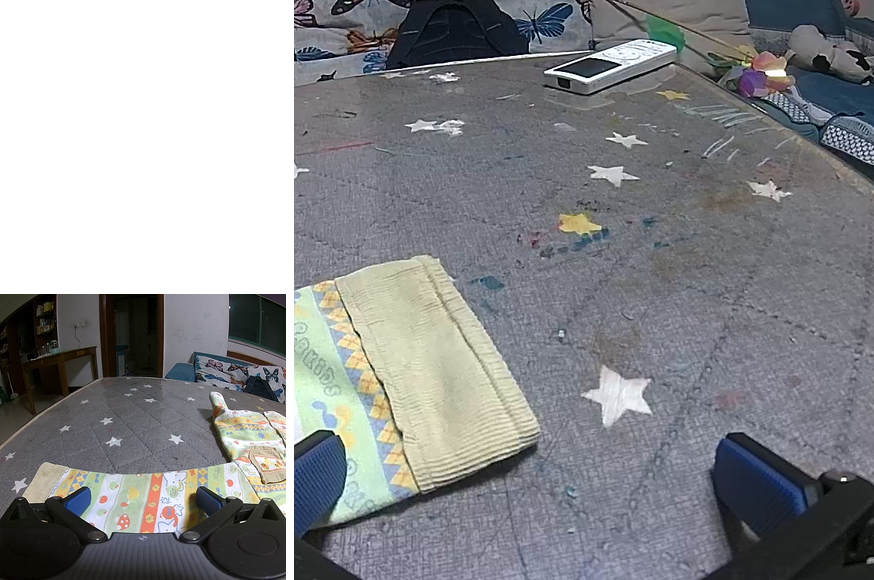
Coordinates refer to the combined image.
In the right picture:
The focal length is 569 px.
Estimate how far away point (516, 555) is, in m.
0.142
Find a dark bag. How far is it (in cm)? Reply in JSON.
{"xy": [453, 30], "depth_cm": 146.0}
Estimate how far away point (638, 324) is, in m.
0.215
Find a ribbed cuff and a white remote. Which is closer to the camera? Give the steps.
Ribbed cuff: pixel (446, 363), depth ~ 19.1 cm
White remote: pixel (610, 65), depth ~ 47.4 cm
Depths: 19.1 < 47.4
Closer: ribbed cuff
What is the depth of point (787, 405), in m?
0.180
